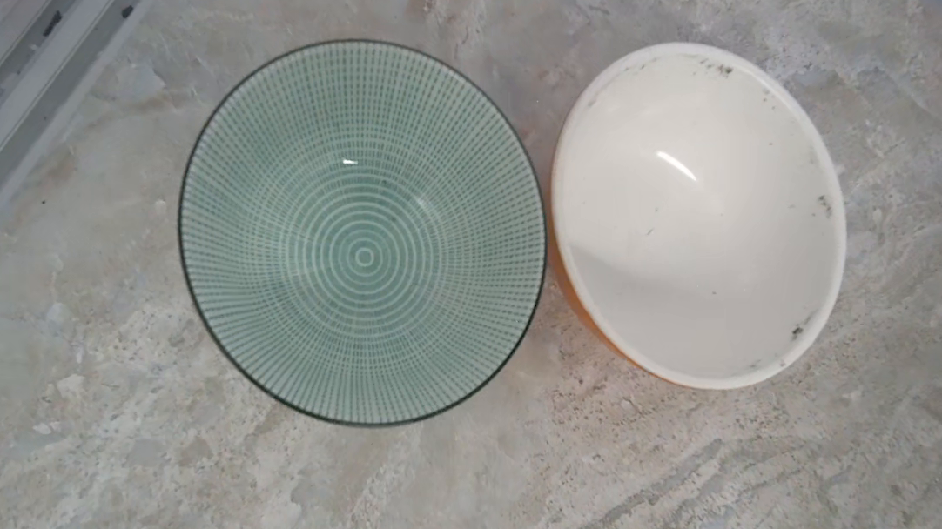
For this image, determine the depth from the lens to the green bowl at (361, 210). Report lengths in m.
roughly 0.226 metres
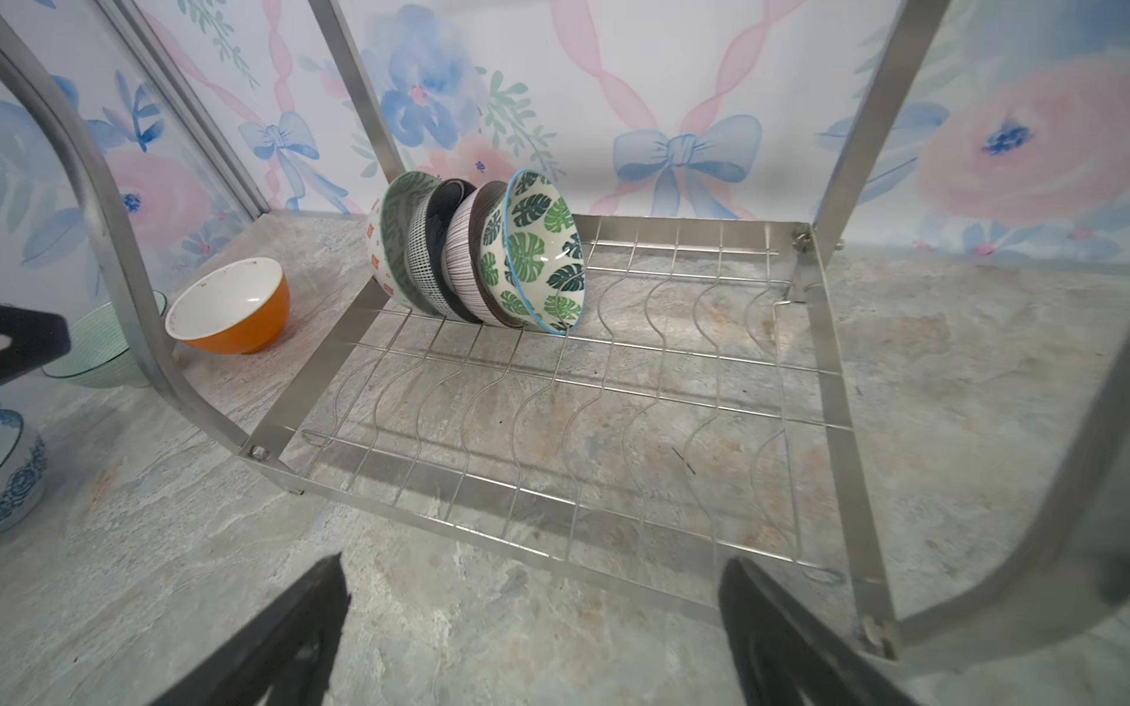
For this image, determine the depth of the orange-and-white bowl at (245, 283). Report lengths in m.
roughly 0.453 metres
